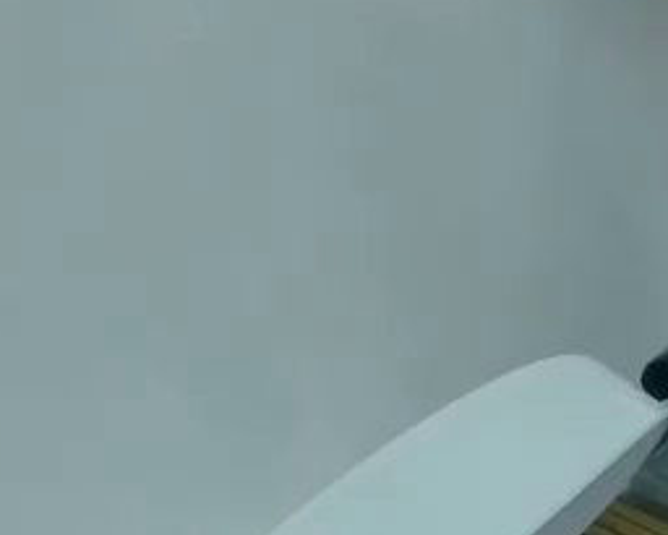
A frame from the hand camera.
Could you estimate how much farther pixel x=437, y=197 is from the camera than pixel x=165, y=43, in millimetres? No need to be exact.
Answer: 158
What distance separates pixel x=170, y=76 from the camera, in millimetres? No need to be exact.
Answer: 503
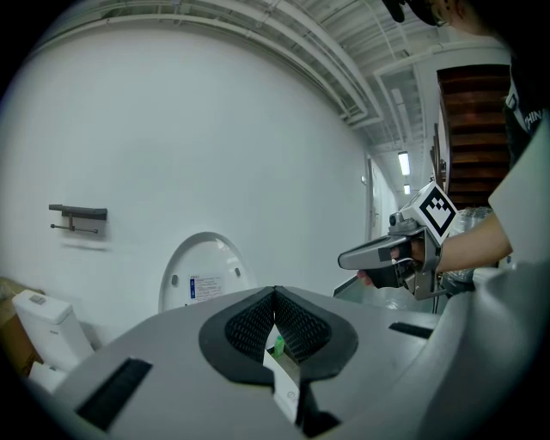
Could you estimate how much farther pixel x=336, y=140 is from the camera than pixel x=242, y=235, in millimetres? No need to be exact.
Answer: 580
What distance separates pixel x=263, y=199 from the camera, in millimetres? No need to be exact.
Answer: 741
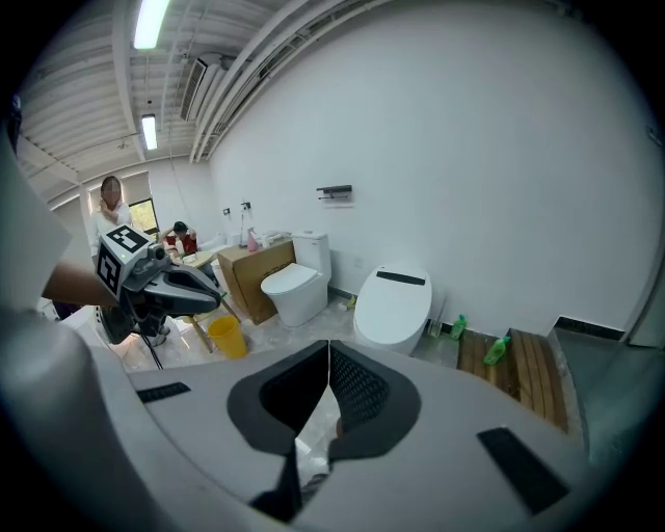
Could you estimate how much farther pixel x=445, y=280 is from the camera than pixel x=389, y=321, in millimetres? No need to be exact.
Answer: 259
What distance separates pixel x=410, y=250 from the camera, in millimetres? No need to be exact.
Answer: 1042
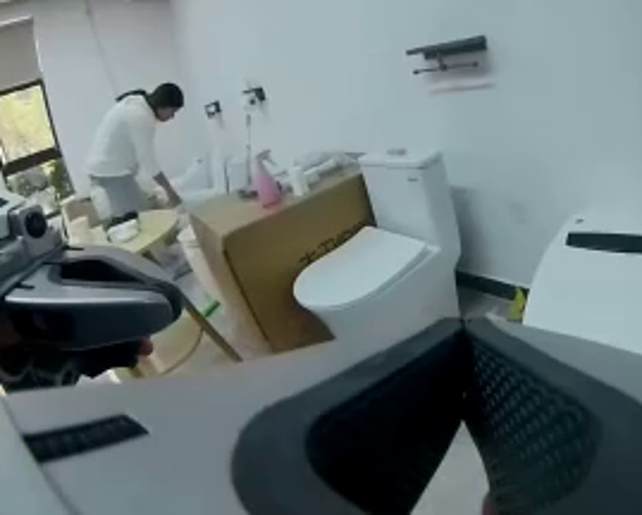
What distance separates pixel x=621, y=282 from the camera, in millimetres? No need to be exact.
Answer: 634
